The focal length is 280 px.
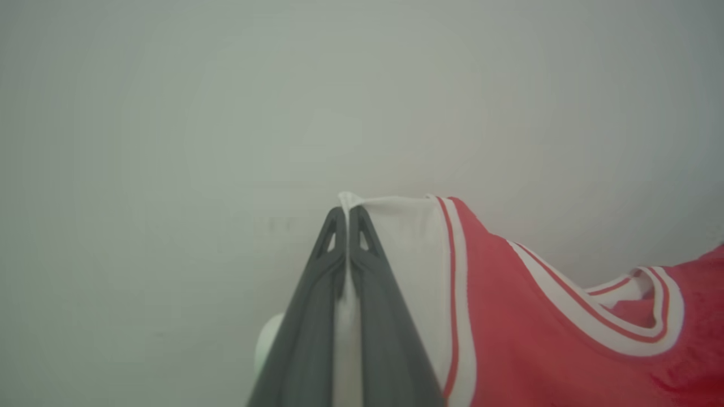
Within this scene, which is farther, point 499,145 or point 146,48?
point 499,145

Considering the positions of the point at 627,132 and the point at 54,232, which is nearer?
the point at 54,232

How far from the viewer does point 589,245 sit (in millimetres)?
290

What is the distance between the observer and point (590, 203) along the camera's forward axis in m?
0.28

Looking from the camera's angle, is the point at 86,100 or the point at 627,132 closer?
the point at 86,100

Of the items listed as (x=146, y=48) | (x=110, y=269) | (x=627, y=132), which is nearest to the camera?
(x=146, y=48)

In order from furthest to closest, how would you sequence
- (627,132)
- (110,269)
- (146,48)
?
(627,132) → (110,269) → (146,48)

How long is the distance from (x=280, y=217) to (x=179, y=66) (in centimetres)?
13.4

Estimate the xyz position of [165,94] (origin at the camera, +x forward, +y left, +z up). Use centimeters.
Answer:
(19.8, 14.1, 7.3)

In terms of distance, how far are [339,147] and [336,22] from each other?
0.09 m

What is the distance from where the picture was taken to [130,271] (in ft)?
0.74

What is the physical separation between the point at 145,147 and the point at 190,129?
0.04 m

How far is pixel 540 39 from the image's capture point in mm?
237

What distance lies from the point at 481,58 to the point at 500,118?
2.12 inches

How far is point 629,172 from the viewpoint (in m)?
0.28

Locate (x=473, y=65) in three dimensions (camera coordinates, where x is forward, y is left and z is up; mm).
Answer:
(229, -96, 108)

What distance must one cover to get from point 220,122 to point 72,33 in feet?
0.35

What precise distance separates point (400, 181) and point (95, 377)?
1.105ft

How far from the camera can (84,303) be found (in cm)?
22.7

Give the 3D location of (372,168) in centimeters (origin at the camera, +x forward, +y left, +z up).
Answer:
(23.4, -1.1, 2.3)

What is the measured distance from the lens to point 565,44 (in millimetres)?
240

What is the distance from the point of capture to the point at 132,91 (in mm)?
194

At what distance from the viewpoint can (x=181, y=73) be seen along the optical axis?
19.7 centimetres
